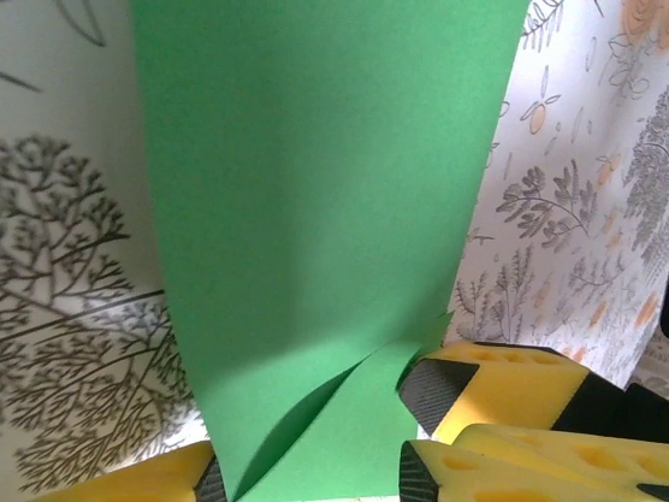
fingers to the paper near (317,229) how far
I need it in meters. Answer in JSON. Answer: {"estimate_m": 0.046}
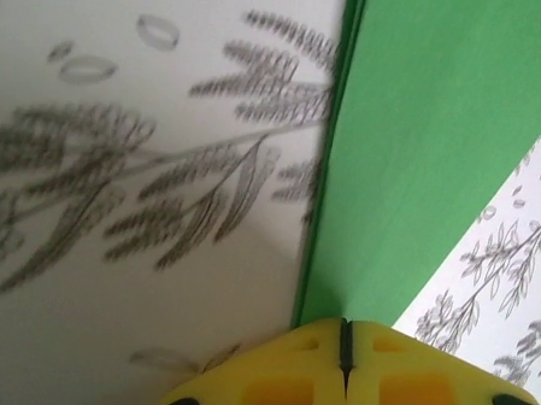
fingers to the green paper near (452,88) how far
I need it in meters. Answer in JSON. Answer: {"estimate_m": 0.058}
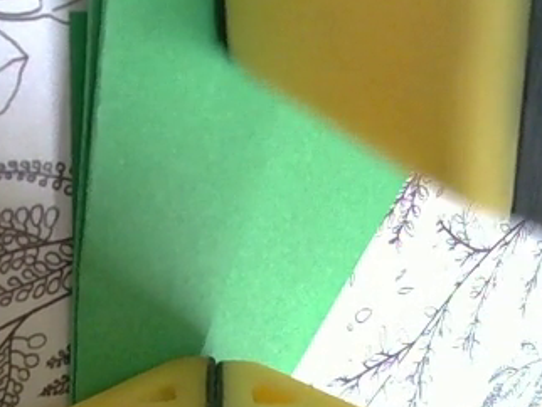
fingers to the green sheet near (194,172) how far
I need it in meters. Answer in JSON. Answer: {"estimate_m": 0.033}
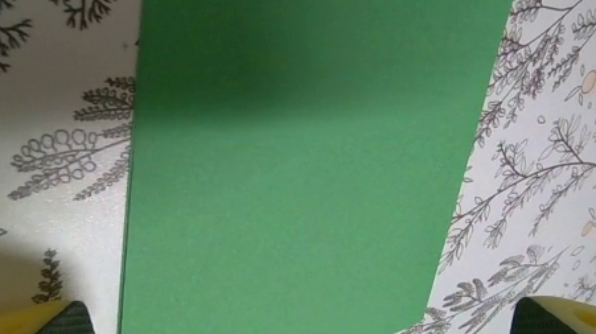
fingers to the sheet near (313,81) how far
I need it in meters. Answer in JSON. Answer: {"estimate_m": 0.048}
